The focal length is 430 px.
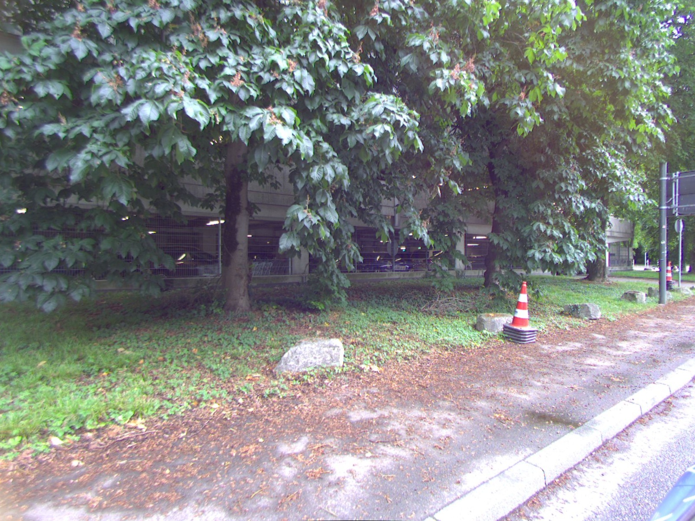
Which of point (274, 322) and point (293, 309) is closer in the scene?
point (274, 322)

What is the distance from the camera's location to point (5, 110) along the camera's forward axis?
11.1 ft

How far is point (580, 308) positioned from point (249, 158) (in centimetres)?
875

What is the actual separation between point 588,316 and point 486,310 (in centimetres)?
233

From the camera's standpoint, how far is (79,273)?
4669 mm

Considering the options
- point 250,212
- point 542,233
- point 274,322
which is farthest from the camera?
point 542,233

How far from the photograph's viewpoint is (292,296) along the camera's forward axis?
9352 millimetres

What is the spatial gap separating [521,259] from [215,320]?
673 cm

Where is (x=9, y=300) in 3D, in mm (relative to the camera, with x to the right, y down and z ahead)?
(-3170, 361, 4107)

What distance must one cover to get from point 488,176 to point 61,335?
10787 millimetres

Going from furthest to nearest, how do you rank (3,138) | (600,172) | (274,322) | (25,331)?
(600,172) > (274,322) > (25,331) > (3,138)

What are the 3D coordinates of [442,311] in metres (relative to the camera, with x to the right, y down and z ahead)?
(1.99, 1.02, 8.99)

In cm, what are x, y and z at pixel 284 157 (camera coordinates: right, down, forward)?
(-50, -79, 343)

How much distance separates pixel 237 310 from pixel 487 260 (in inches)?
310

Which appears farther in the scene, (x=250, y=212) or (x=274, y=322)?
(x=250, y=212)

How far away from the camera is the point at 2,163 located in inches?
158

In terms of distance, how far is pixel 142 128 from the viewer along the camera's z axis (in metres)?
3.40

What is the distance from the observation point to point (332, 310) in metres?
8.06

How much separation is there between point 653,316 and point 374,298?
6.56m

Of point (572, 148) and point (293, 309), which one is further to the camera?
point (572, 148)

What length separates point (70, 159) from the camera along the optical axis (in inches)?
130

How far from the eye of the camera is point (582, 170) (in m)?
8.78

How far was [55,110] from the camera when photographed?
3.54 meters
